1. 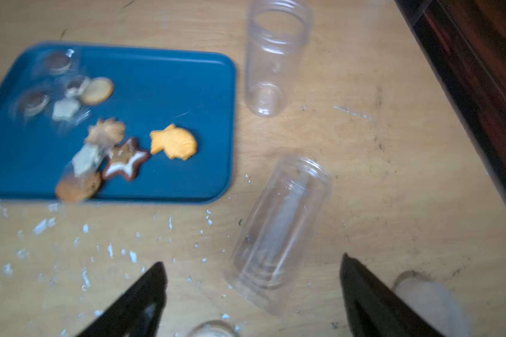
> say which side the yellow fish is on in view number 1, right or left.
Left.
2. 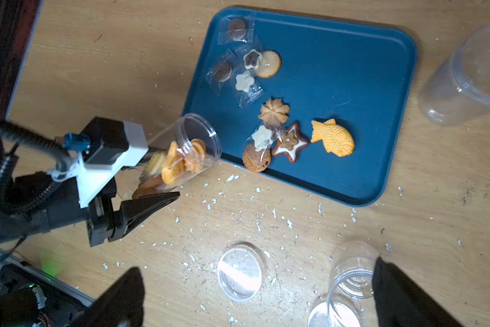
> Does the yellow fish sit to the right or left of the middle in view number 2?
Right.
